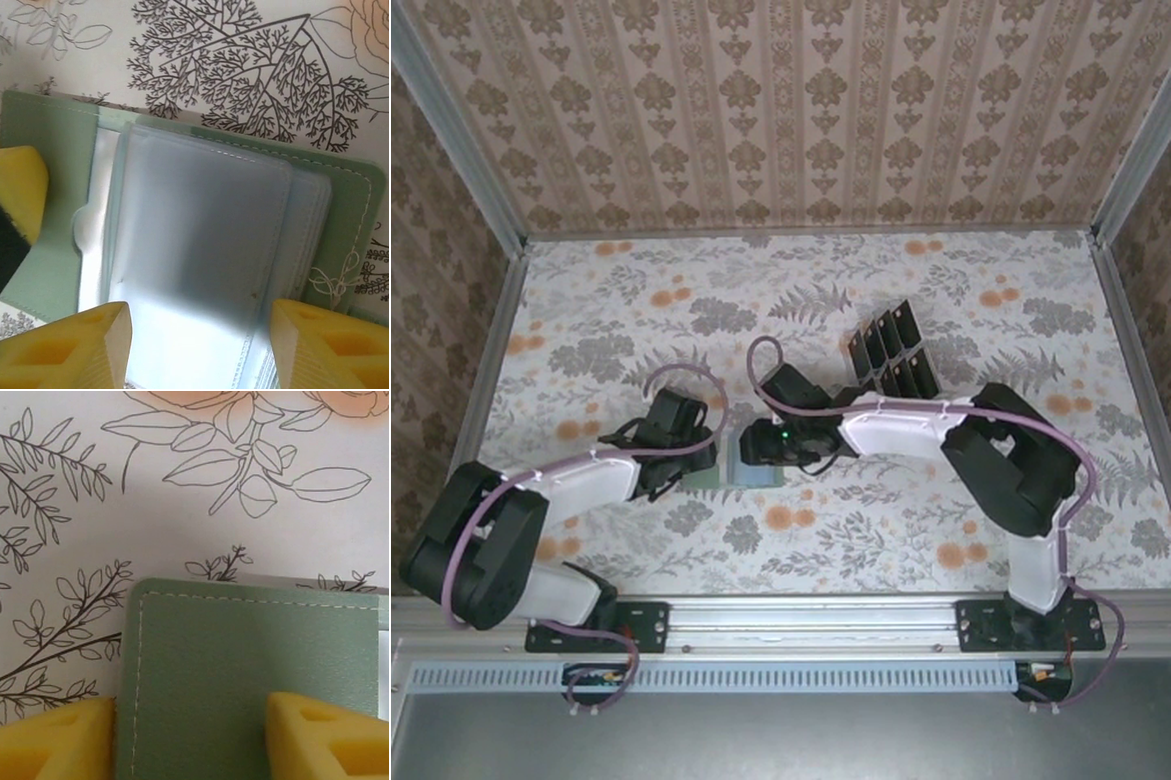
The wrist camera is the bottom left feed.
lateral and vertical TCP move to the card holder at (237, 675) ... 10 mm right, then 5 mm up
